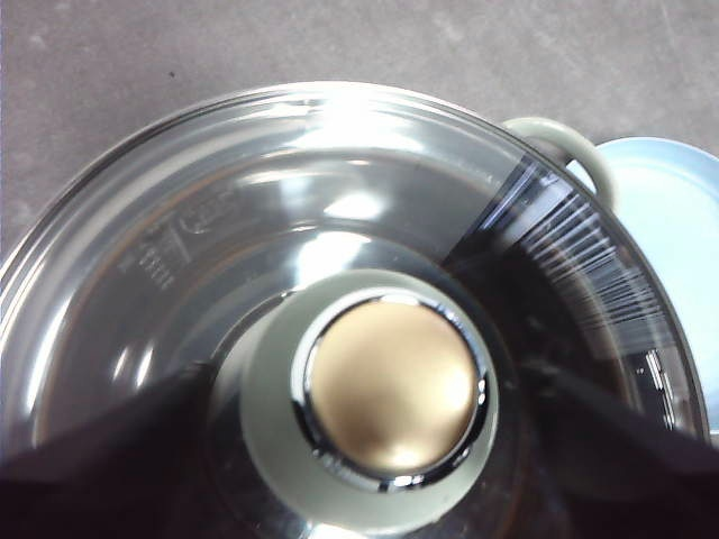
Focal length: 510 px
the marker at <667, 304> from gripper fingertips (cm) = Not in this picture
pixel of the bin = Not in this picture
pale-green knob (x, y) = <388, 392>
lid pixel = <258, 224>
